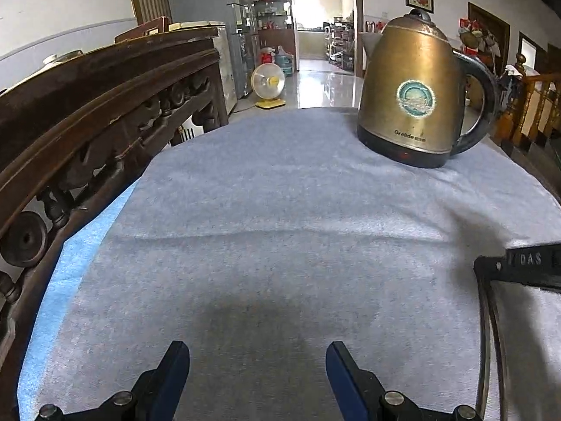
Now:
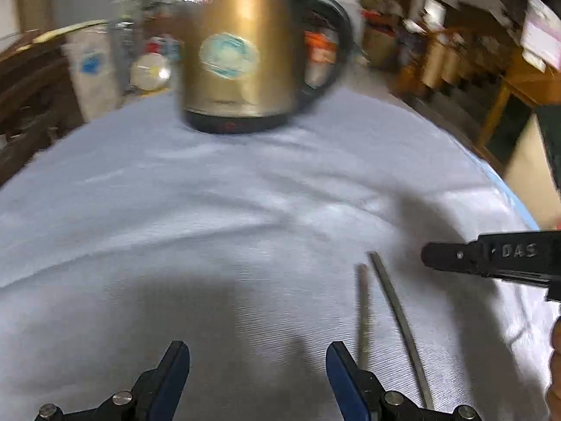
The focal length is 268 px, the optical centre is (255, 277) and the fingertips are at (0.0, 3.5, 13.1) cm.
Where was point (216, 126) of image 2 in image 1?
[392, 151]
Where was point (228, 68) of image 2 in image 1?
[414, 108]
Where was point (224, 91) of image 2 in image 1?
[406, 125]
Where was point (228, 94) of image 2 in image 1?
[408, 128]
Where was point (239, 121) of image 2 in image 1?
[411, 152]
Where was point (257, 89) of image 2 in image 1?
[428, 129]
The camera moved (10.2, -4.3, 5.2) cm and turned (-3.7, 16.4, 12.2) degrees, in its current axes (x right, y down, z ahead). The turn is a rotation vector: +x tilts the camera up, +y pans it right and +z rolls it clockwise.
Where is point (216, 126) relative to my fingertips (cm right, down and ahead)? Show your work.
In image 1: (392, 151)
Lens distortion: too large to triangulate
Depth by eye: about 27.5 cm
Right of the camera: about -4.6 cm
Down from the camera: about -17.7 cm
From the fingertips = (right, down, depth) - fingertips = (-4.6, -17.7, 27.5) - (0.0, 3.5, 13.1) = (-4.6, -21.2, 14.4) cm
Between the fingers? no
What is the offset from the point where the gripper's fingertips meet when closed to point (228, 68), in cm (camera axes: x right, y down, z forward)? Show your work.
In image 1: (414, 108)
Lens distortion: too large to triangulate
Depth by eye: about 21.4 cm
Right of the camera: about -2.8 cm
Down from the camera: about -21.8 cm
From the fingertips = (right, down, depth) - fingertips = (-2.8, -21.8, 21.4) - (0.0, 3.5, 13.1) = (-2.8, -25.3, 8.3) cm
Between the fingers? no
